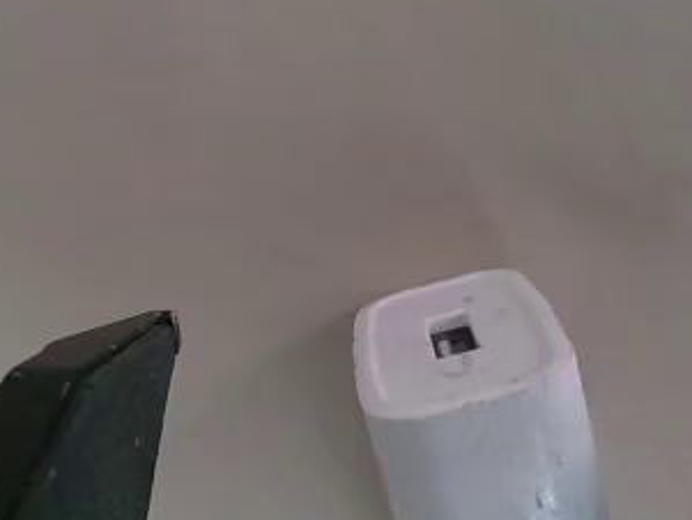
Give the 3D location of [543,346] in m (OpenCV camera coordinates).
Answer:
(0.023, 0.010, 0.102)

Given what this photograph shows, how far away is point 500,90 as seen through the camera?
0.383 feet

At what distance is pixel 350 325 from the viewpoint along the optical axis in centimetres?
12.6

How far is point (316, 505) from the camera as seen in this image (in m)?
0.127

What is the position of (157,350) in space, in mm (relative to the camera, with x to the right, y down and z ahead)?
(-20, 10, 97)

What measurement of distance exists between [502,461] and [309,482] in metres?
0.037

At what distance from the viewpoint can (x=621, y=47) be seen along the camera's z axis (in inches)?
4.52

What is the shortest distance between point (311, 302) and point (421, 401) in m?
0.030

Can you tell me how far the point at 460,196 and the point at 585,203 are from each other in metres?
0.017

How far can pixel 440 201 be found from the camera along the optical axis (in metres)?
0.122

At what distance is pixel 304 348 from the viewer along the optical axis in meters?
0.126

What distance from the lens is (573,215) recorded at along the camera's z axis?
0.399 feet

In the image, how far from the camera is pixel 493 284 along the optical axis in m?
0.114

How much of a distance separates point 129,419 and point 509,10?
68mm

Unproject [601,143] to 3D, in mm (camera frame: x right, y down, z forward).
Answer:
(34, -15, 119)

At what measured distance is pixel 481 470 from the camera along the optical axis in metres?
0.099
